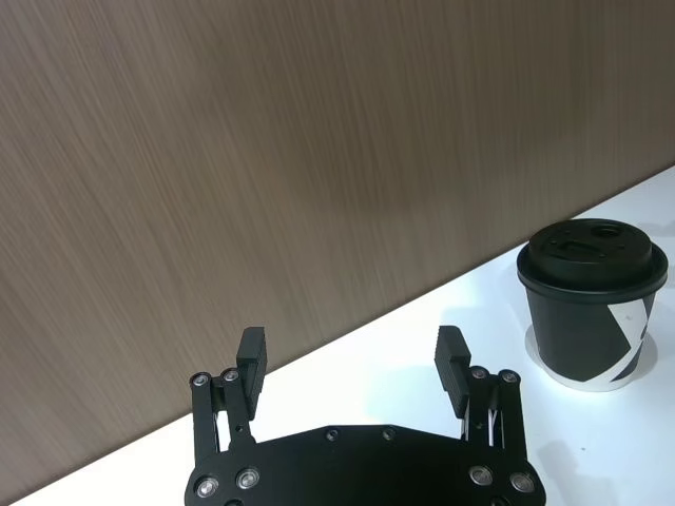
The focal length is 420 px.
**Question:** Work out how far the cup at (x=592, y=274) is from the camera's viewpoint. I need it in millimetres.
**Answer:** roughly 256 mm

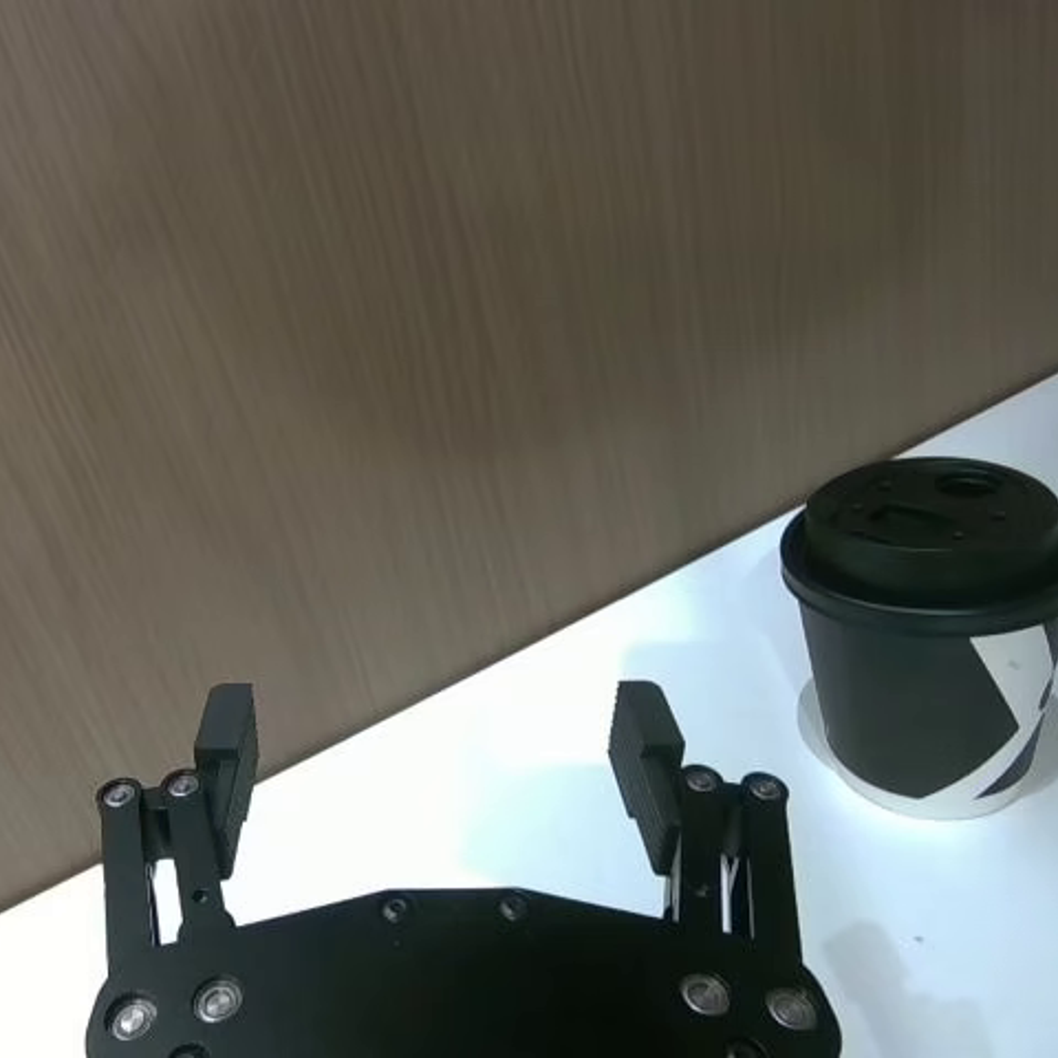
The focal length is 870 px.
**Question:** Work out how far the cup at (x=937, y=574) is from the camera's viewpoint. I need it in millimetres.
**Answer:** roughly 256 mm

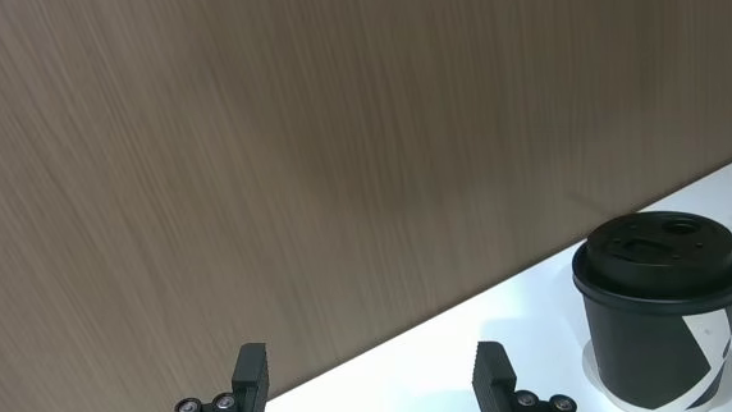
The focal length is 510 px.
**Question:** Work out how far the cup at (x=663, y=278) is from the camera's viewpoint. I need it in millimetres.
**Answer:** roughly 256 mm

